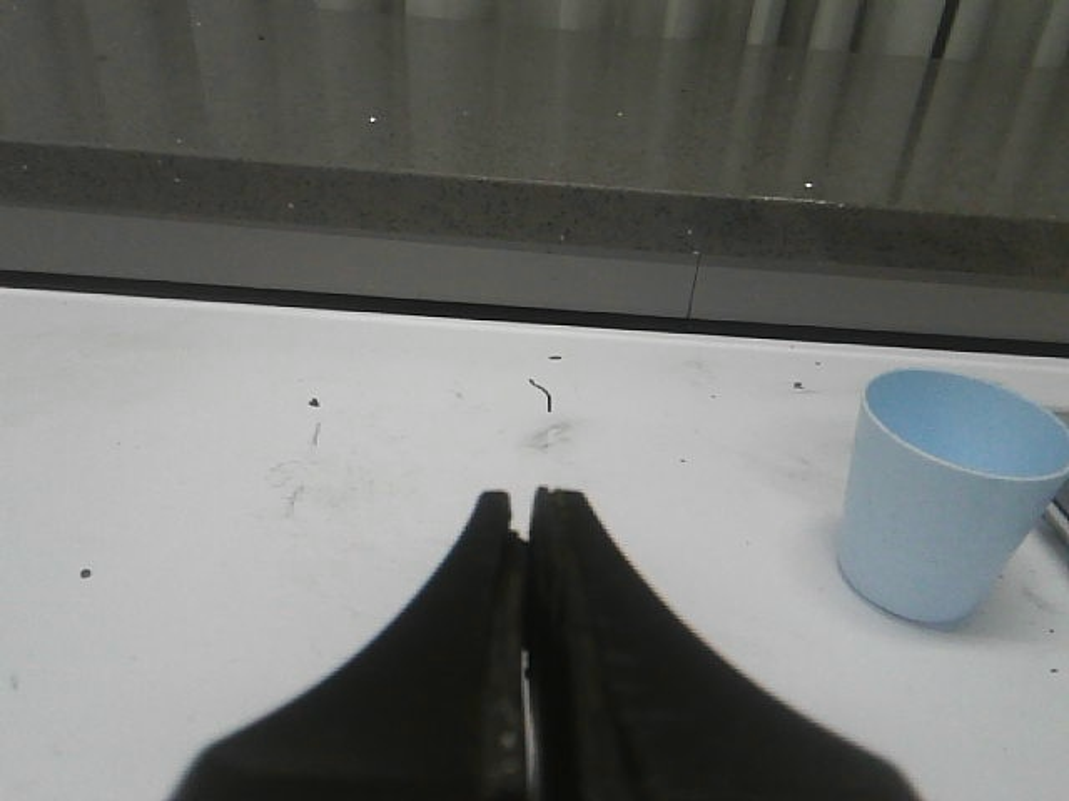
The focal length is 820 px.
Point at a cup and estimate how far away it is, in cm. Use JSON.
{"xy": [947, 494], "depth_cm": 30.0}
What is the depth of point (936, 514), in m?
0.31
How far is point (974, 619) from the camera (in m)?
0.34
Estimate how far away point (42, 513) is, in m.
0.36
